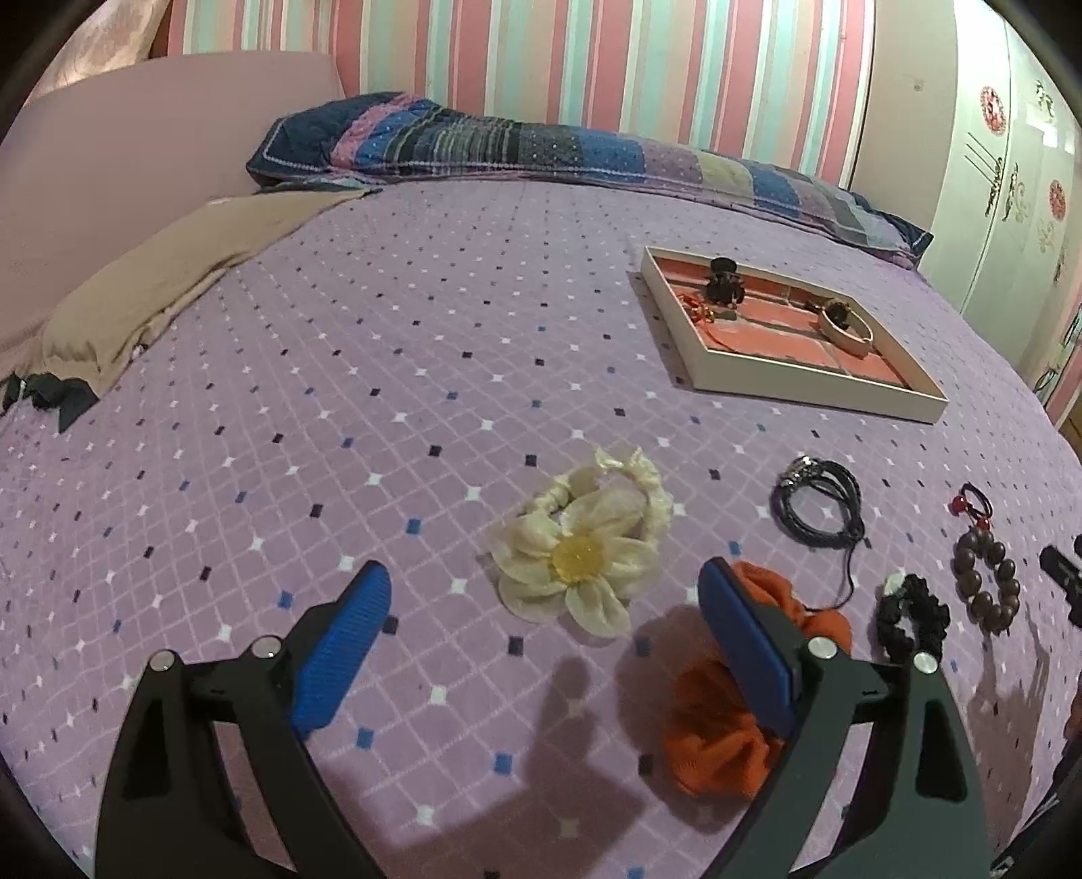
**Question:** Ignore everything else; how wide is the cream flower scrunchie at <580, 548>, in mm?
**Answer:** 63 millimetres, roughly.

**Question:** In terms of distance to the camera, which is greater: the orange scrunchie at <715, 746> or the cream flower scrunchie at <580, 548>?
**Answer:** The cream flower scrunchie is the more distant one.

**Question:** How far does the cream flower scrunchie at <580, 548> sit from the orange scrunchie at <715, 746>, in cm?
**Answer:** Around 9.6 centimetres, point to point.

